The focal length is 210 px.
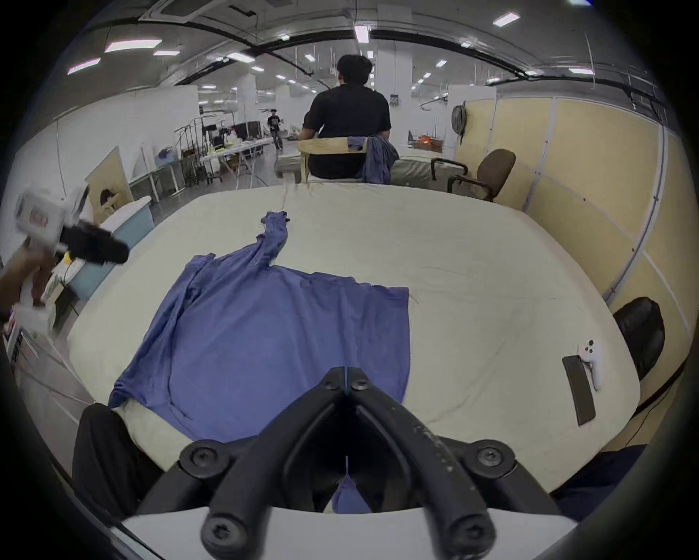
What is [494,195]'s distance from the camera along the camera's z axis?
105.2 cm

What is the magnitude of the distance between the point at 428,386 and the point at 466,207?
2.722 feet

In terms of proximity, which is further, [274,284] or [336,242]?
[336,242]

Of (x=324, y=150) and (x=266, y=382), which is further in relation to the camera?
(x=324, y=150)

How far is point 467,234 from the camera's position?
1.985ft

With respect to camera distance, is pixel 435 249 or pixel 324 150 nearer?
pixel 435 249

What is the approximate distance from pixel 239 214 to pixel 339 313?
640 mm

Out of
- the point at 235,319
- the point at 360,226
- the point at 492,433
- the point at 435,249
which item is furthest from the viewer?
the point at 360,226

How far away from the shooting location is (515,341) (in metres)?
0.313

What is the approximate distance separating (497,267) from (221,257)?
2.503 ft

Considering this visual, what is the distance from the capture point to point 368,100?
2.831ft

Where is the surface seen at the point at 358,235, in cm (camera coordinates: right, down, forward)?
(2.3, -12.9, 58.0)

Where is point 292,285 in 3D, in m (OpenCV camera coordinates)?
(-0.118, 0.009, 0.414)

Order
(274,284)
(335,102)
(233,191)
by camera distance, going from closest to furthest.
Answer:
(274,284) → (335,102) → (233,191)

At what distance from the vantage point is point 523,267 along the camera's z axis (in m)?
0.483

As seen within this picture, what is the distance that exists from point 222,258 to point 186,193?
440.0 centimetres

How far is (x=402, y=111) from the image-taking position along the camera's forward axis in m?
4.482

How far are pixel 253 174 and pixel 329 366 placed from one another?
1.902 meters

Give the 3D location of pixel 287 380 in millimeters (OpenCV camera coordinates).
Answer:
(-92, 147, 273)

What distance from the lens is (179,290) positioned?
0.403 meters

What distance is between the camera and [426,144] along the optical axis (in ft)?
16.409

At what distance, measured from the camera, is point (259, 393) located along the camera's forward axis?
25.6cm

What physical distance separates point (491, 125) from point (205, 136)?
5.965 metres
